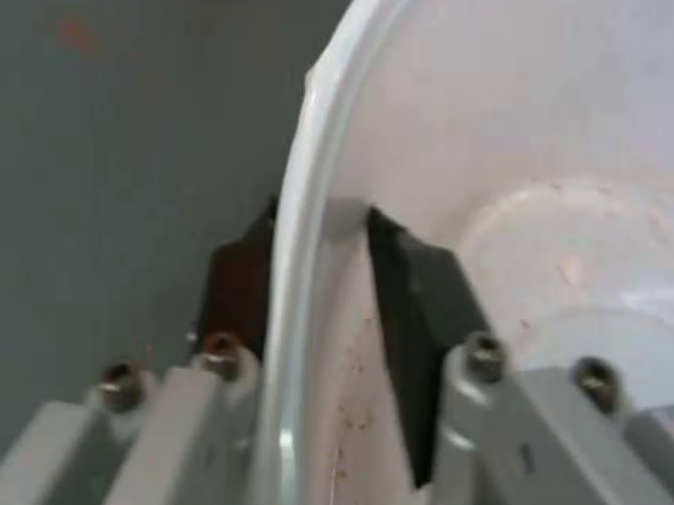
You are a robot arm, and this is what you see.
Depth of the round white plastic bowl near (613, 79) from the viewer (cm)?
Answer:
I'd say 17.8cm.
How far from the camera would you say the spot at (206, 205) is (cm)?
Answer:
18.8cm.
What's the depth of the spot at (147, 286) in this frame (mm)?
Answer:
Looks like 174mm.
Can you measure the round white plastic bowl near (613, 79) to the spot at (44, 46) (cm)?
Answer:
Roughly 21.1cm in a straight line.
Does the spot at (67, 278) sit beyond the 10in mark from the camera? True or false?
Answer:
False
